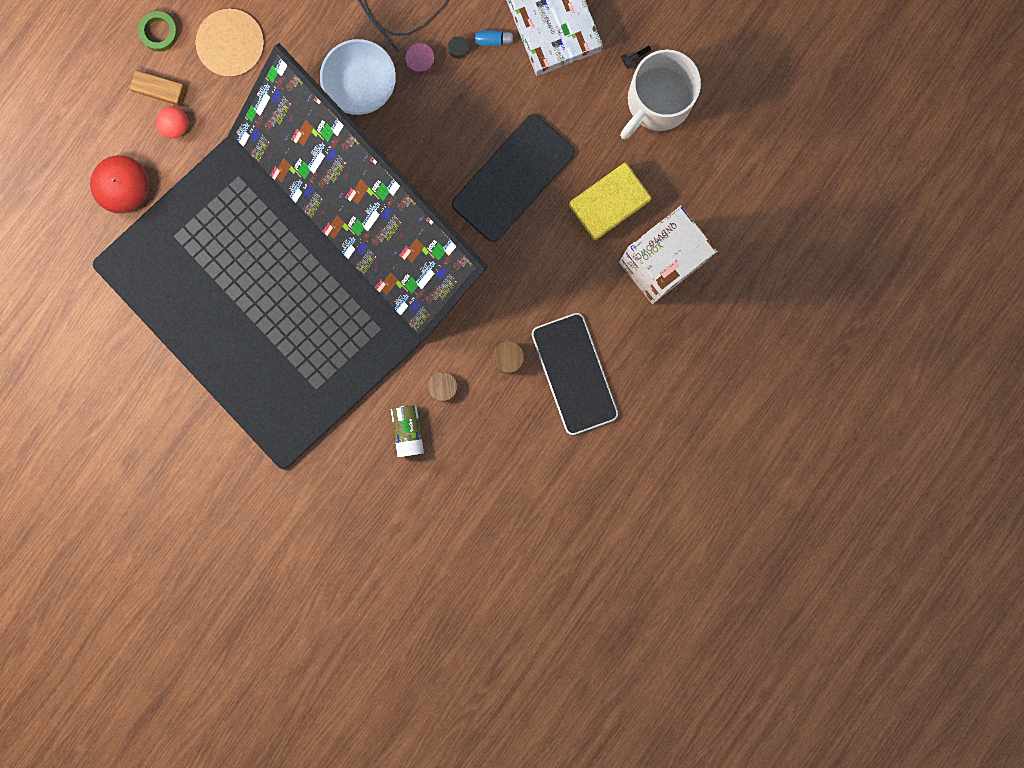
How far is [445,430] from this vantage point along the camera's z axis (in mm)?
2483

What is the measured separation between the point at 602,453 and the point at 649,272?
0.971 ft

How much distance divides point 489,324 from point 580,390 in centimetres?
14.1

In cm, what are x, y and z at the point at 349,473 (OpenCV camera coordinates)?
(-20.4, 11.2, 248.2)

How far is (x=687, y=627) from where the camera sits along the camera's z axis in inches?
97.50

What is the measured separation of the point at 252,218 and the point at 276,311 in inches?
4.75

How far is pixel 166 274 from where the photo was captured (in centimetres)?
247.7

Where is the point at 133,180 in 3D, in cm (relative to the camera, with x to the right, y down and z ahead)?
(-46.5, -25.0, 243.1)

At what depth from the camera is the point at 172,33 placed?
2.478 meters

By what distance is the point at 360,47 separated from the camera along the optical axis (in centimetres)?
247.9

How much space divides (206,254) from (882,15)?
903 mm

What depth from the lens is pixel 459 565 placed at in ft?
8.132

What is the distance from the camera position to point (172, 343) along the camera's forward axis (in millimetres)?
2474

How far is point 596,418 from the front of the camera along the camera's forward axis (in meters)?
2.475
